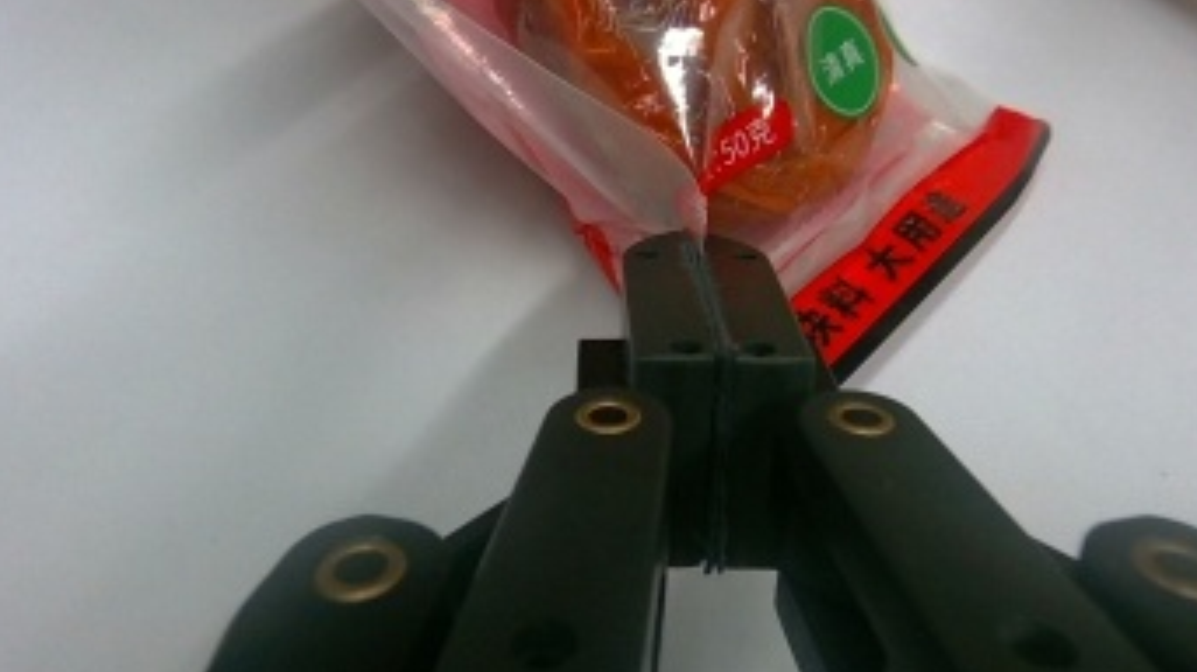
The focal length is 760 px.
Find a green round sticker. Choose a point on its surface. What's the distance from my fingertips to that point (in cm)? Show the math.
Where the fingertips would meet: pixel (674, 296), depth ≈ 10.8 cm
Green round sticker: pixel (838, 40), depth ≈ 10.6 cm
Ahead = object depth - fingertip depth = 10.6 - 10.8 = -0.2 cm
Right of the fingertips ≈ 2.3 cm
Down from the fingertips ≈ -3.6 cm
Straight-line distance = sqrt(ahead^2 + right^2 + down^2) = sqrt((-0.2)^2 + 2.3^2 + (-3.6)^2) = 4.3 cm
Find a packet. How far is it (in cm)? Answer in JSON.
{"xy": [659, 40], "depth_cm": 9.7}
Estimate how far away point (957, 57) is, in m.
0.16
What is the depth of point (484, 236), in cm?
11.9
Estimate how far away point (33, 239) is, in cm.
10.6
